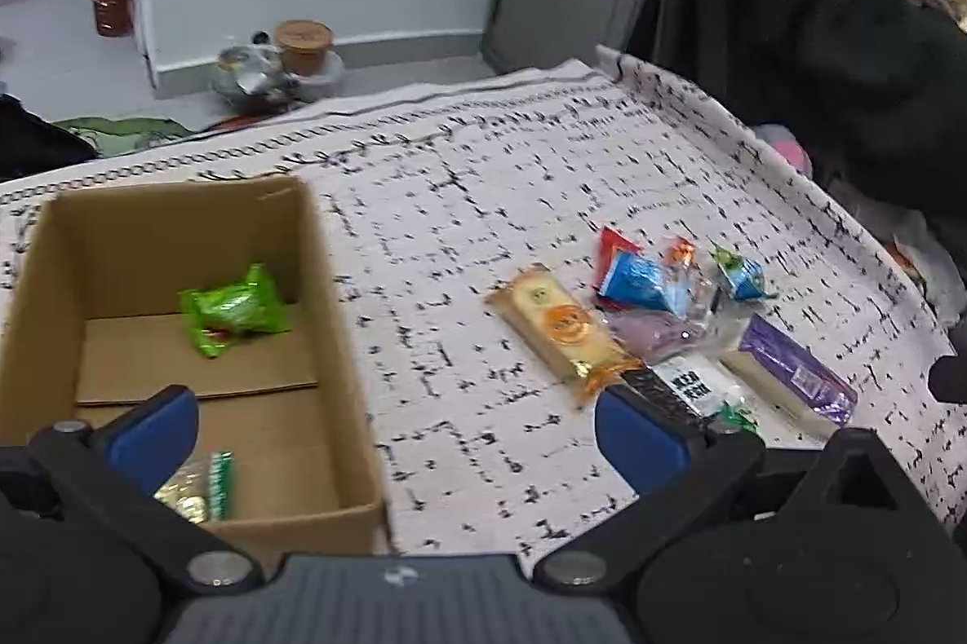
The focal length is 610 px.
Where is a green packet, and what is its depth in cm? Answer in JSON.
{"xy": [247, 306], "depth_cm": 33.1}
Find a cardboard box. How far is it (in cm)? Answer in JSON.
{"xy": [93, 340], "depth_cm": 32.9}
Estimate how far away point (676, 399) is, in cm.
30.8
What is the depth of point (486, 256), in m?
0.420
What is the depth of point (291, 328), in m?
0.353
